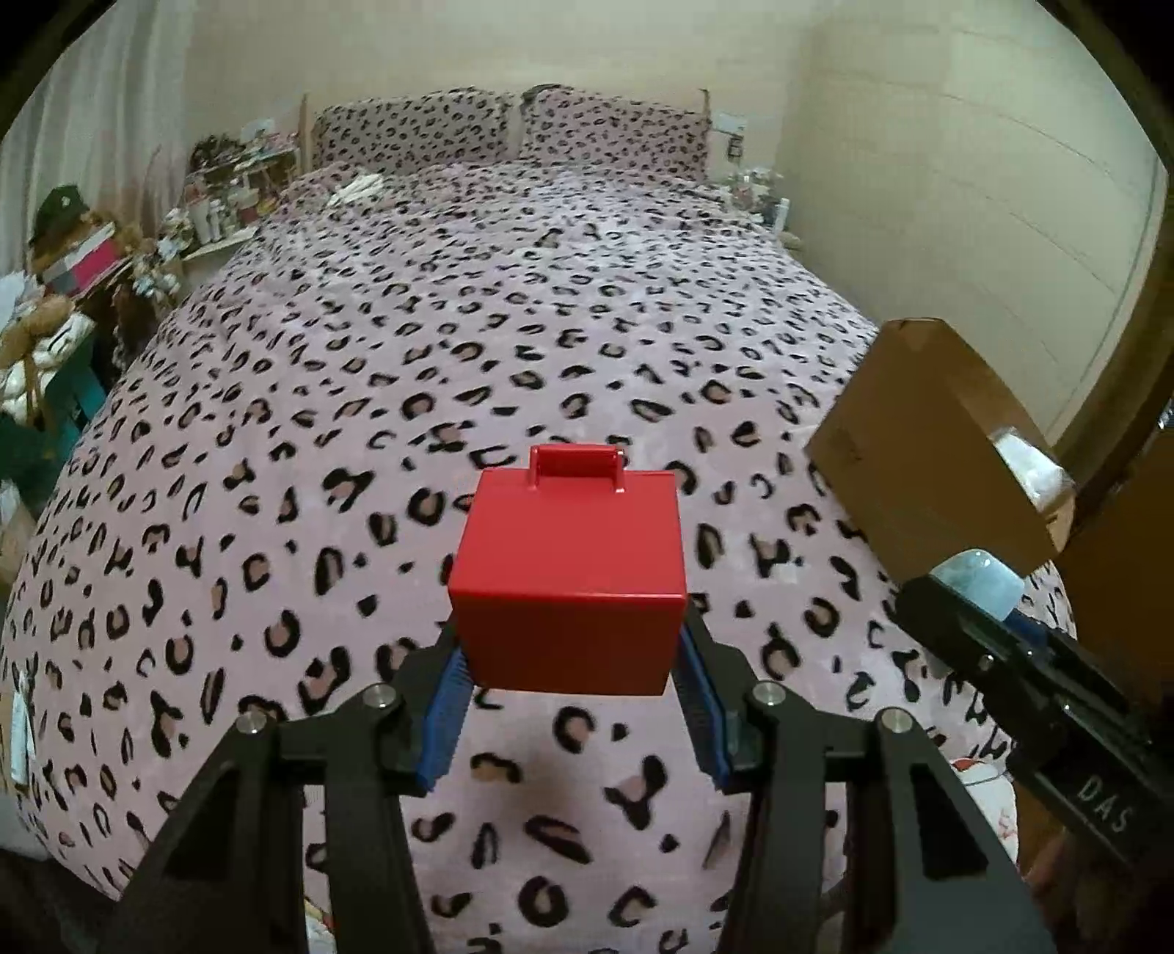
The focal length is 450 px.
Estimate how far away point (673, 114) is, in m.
1.251
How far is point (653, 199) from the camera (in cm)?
111.6
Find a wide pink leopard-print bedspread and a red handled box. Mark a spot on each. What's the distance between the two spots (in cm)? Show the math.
Wide pink leopard-print bedspread: at (456, 308), depth: about 52.6 cm
Red handled box: at (568, 580), depth: about 8.7 cm
Difference in the image plane: about 29.0 cm
Depth difference = 52.6 - 8.7 = 43.9 cm
Total distance = sqrt(difference in the image plane^2 + depth difference^2) = sqrt(29.0^2 + 43.9^2) = 52.6 cm
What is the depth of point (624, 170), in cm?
123.3
